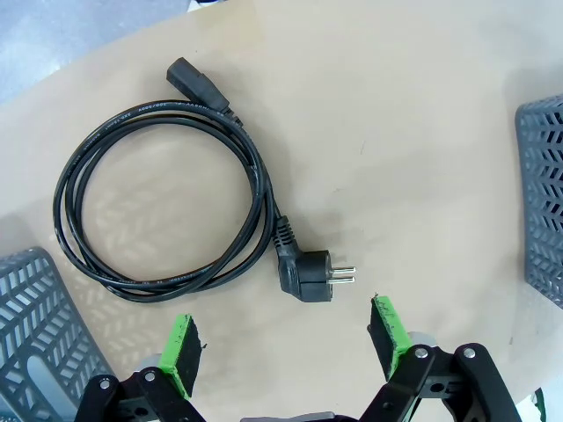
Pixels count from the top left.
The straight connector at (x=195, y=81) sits 0.182 meters from the camera.
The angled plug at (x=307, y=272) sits 0.211 meters from the camera.
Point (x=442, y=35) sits 0.209 meters from the camera.
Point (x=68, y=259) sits 0.220 meters from the camera.
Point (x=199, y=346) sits 0.127 meters from the camera.
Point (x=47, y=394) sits 0.149 meters from the camera.
